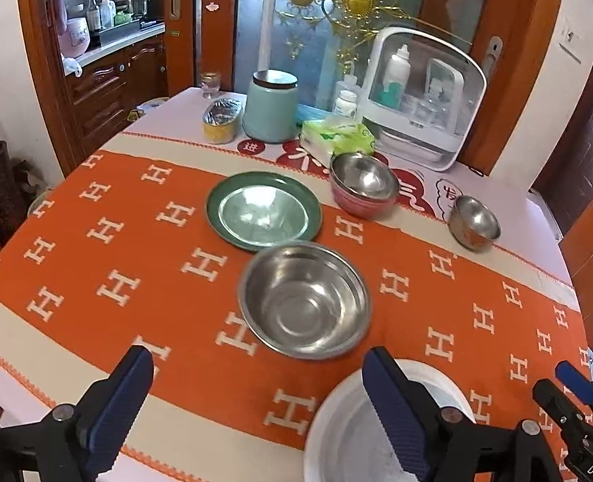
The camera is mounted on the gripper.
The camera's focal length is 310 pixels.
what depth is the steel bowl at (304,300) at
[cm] 38.8 centimetres
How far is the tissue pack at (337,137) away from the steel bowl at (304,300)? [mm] 340 millimetres
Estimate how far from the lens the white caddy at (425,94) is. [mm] 598 millimetres
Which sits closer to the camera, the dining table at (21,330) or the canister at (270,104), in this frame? The dining table
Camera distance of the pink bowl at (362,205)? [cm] 46.9 centimetres
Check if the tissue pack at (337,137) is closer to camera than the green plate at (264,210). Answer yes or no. No
